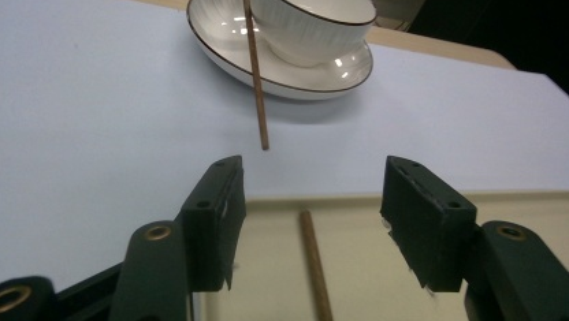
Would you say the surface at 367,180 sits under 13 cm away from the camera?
no
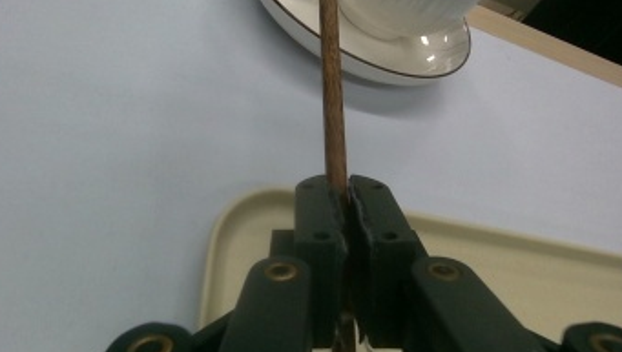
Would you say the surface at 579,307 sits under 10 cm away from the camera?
no
